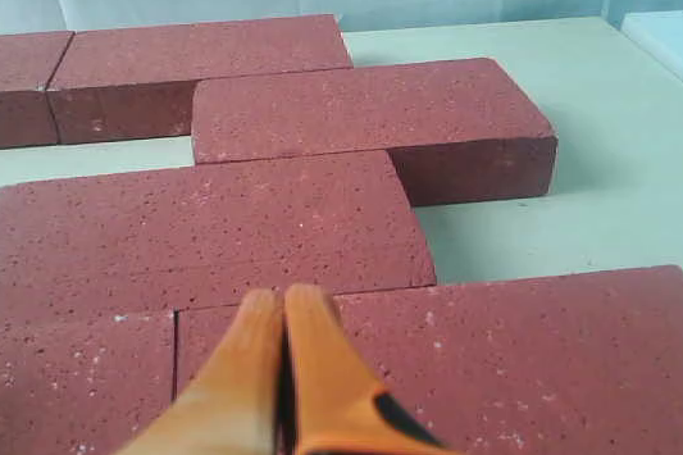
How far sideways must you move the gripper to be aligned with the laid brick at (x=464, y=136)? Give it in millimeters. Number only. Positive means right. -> 115
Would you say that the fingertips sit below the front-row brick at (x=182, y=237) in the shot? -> yes
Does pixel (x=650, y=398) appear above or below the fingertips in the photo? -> below
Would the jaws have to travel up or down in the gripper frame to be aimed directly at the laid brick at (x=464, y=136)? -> down
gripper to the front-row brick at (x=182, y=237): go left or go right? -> left
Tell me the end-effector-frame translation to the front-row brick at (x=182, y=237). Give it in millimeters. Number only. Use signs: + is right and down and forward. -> -54, 80, 200
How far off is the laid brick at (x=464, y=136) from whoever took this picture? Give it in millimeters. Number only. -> 405
